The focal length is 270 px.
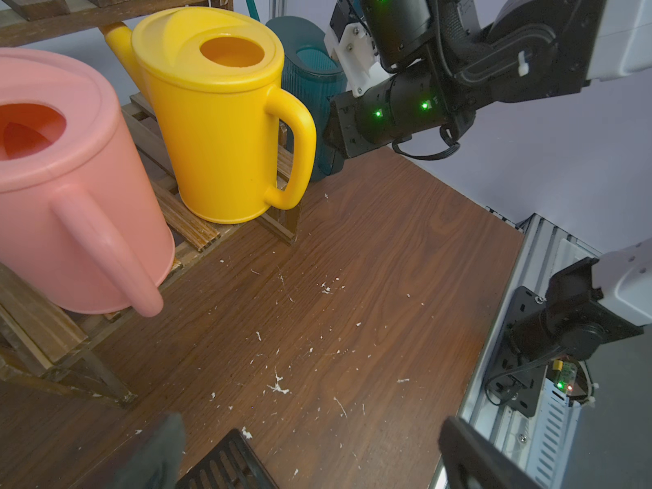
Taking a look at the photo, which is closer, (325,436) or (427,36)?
(427,36)

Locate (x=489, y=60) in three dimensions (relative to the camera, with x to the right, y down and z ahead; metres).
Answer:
(0.119, -0.126, 0.220)

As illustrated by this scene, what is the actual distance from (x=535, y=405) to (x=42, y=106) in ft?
1.871

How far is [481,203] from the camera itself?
2.168ft

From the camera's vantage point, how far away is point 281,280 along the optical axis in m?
0.429

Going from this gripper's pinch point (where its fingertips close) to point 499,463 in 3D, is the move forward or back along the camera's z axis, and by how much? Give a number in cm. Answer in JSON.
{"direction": "back", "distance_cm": 2.3}

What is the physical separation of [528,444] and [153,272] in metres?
0.482

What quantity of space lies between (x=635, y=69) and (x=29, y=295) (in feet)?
1.457

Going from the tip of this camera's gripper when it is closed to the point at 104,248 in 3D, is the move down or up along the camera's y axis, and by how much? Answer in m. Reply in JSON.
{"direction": "up", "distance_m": 0.055}

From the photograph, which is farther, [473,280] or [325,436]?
[473,280]

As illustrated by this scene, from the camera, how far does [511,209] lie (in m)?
0.629

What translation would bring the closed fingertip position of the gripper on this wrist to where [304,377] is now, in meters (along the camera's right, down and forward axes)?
(-0.023, 0.108, 0.259)

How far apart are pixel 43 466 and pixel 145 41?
0.375m

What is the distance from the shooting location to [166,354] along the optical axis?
1.071ft

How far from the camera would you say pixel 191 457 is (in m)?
0.273

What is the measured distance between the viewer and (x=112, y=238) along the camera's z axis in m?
0.126

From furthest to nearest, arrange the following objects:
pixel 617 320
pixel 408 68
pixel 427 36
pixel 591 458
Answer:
pixel 591 458 > pixel 617 320 > pixel 408 68 > pixel 427 36

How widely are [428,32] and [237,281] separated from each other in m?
0.347

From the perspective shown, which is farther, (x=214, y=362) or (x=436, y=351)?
(x=436, y=351)

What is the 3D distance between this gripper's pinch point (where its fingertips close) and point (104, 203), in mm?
140

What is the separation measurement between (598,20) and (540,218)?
51.9 cm

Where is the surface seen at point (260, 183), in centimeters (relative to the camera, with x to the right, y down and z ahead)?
(-5.9, -5.0, 24.5)

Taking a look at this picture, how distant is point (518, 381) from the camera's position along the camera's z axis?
389 millimetres

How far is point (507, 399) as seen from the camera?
0.380m

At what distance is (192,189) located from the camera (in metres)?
0.235

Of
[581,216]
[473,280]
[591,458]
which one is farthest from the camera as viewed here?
[581,216]

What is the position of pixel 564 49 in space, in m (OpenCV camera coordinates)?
(0.160, -0.123, 0.206)
